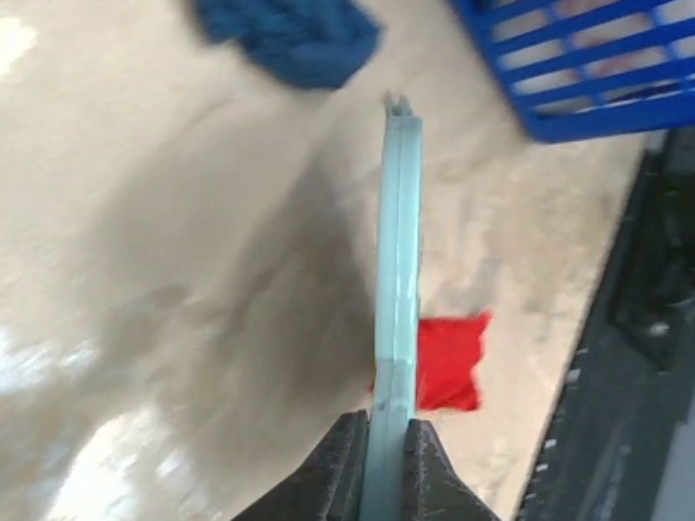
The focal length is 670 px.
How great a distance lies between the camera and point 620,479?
0.370 m

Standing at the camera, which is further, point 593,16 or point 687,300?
point 687,300

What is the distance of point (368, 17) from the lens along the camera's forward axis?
266 millimetres

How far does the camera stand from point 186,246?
9.64 inches

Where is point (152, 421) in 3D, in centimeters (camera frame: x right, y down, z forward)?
(-6.6, 5.5, 22.9)

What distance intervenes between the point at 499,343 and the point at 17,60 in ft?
0.771

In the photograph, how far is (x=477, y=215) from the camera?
335mm

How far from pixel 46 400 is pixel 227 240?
8.2 cm

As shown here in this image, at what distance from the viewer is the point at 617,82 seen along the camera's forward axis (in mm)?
297

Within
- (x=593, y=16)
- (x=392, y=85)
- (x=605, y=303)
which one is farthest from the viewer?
(x=605, y=303)

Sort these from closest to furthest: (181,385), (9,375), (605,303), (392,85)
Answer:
(9,375) → (181,385) → (392,85) → (605,303)

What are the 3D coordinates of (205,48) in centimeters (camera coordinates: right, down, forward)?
(-5.2, -7.7, 25.9)

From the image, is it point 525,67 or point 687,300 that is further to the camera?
point 687,300

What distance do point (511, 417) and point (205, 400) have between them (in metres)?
0.167

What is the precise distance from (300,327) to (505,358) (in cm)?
12.2

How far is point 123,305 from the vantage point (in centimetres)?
23.0

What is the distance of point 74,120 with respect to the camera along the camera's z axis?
229 millimetres

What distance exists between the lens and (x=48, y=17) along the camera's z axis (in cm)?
22.9

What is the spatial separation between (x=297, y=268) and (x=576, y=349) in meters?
0.188

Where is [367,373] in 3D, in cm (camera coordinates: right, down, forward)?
(0.9, 4.9, 28.3)

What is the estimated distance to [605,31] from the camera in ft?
0.961

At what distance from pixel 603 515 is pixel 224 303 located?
256 mm

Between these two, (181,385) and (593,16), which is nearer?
(181,385)
